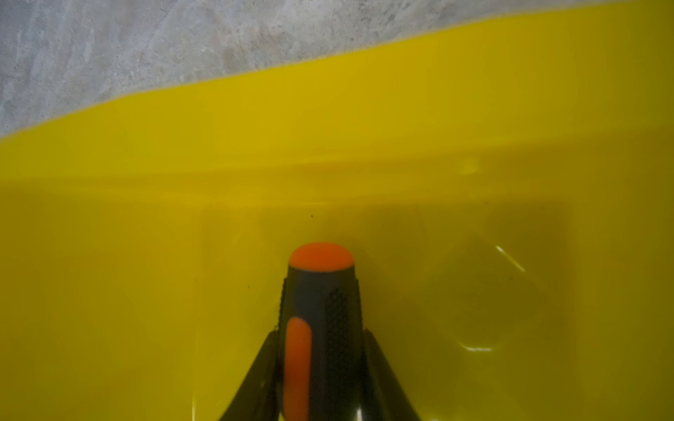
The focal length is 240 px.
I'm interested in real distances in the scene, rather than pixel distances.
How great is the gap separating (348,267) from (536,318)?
0.214 ft

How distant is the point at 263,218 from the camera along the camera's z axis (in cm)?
10.8

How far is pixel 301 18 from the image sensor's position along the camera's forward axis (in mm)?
115

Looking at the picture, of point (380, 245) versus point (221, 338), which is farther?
point (221, 338)

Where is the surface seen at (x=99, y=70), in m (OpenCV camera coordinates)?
(-0.145, -0.086, 0.156)

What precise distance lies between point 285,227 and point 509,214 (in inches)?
3.31

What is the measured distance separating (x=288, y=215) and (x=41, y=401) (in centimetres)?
8.7

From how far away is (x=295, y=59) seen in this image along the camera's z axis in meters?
0.114

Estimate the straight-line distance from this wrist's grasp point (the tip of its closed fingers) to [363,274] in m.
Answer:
0.032

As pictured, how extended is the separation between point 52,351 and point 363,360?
0.089 meters

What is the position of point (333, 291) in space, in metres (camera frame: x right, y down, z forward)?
(0.004, 0.024, 0.074)

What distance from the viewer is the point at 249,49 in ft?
0.401

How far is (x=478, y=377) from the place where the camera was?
0.086 meters

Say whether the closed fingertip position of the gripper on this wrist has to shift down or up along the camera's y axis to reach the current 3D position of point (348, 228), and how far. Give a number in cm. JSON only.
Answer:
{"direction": "up", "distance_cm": 4.3}

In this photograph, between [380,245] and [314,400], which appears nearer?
[314,400]

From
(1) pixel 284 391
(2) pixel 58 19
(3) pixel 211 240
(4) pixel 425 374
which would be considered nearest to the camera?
(1) pixel 284 391

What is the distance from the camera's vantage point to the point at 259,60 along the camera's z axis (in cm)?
12.0

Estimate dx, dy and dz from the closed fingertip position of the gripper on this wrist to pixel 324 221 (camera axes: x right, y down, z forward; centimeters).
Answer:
(0.2, -4.6, 0.6)

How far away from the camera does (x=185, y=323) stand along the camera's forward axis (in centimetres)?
11.4

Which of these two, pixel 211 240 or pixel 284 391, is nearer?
pixel 284 391

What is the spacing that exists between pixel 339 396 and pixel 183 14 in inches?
7.46

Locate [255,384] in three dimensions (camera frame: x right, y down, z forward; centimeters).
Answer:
(-1.7, 4.3, 6.3)

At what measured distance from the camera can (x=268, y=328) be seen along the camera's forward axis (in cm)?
11.1

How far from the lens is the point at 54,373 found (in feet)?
0.219

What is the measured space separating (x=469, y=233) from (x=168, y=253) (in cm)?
12.1

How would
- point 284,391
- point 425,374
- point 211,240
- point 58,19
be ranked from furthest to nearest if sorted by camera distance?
point 58,19 → point 211,240 → point 425,374 → point 284,391

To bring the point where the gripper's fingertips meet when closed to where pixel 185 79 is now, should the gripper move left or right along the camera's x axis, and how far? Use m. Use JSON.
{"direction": "left", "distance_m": 0.075}
